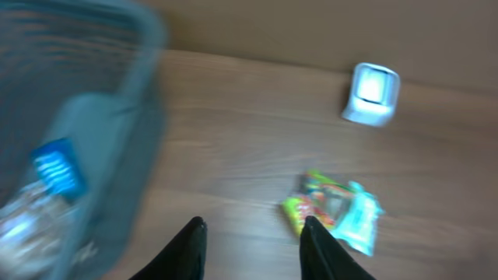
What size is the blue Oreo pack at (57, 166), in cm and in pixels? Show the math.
Physical span ≈ 12.7 cm
Endpoints: (48, 143), (71, 200)
Span in the image = sqrt((71 - 48)^2 + (200 - 143)^2) = 61 px
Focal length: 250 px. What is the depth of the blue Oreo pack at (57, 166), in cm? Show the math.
Distance = focal length * physical span / span in the image = 250 * 12.7 / 61 = 52.0 cm
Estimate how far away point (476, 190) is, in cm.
60.3
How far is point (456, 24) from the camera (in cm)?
53.9
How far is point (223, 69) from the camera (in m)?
0.674
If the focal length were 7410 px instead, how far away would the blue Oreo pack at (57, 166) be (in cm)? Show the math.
Distance = focal length * physical span / span in the image = 7410 * 12.7 / 61 = 1542.7 cm
